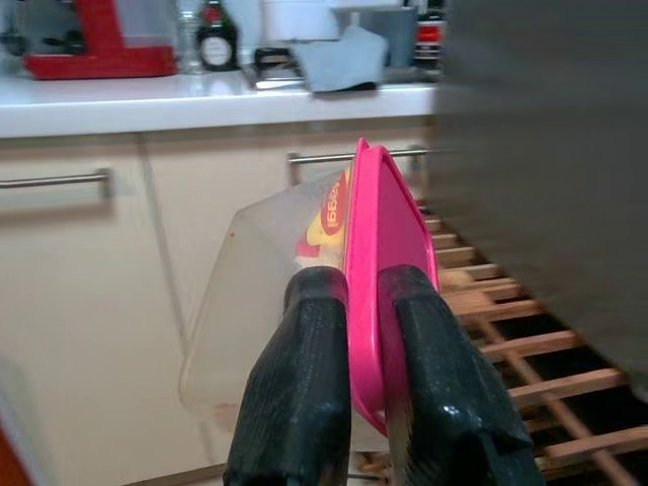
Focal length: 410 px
camera-nearest of the point at column 515, row 379 and the point at column 154, row 235 - the point at column 515, row 379
deeper of the point at column 298, row 76 and the pink-lidded container at pixel column 380, row 263 - the point at column 298, row 76
distance from the pink-lidded container at pixel column 380, row 263 to the point at column 154, row 235 - 546 millimeters
the point at column 193, row 193 depth value - 571 millimeters
distance from camera to the point at column 256, row 25 - 927 millimeters
